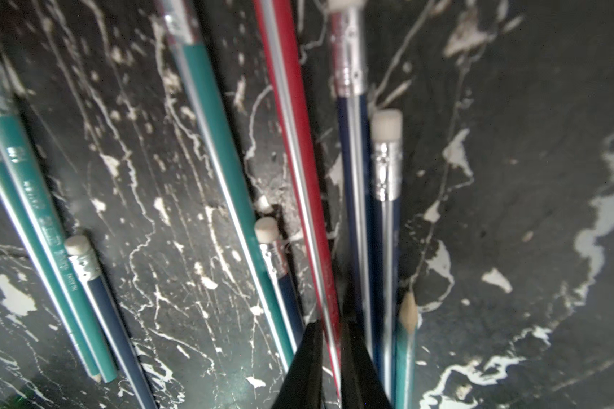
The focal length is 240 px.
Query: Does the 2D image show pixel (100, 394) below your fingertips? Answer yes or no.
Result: Yes.
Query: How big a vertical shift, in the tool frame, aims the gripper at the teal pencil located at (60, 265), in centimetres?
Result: 1.6cm up.
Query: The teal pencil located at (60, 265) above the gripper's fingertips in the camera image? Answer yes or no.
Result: Yes.
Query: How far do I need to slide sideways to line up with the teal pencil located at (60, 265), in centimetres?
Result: 11.9cm left.
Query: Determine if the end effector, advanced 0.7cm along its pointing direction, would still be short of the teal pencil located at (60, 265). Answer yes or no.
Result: Yes.
